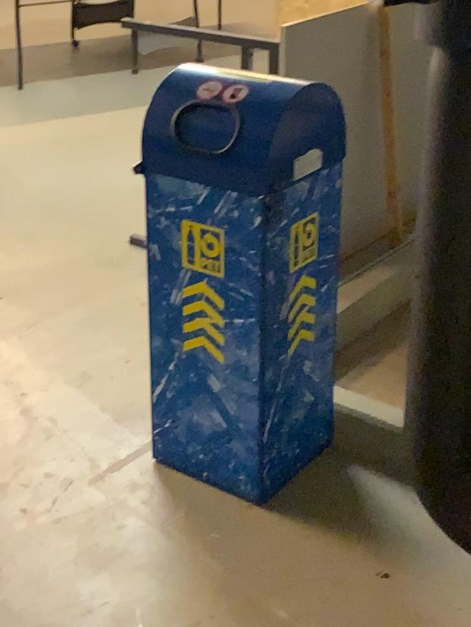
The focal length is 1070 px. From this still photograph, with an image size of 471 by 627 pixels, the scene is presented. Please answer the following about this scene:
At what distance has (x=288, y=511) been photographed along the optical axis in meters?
2.81

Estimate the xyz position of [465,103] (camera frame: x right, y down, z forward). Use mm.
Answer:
(403, -368, 1866)

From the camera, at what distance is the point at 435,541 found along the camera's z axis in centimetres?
266

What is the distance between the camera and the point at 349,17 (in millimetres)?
3898

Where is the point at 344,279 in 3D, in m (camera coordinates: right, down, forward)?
(0.40, -0.12, 3.95)

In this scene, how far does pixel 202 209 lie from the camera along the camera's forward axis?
258 cm

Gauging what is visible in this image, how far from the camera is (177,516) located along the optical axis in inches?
110

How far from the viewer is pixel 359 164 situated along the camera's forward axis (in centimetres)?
420

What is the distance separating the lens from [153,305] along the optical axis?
2.85 metres

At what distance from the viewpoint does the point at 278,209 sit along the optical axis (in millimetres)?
2537

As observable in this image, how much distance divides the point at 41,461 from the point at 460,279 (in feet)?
4.73

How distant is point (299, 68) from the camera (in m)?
3.80

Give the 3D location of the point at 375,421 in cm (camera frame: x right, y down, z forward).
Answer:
(40, 30, 312)
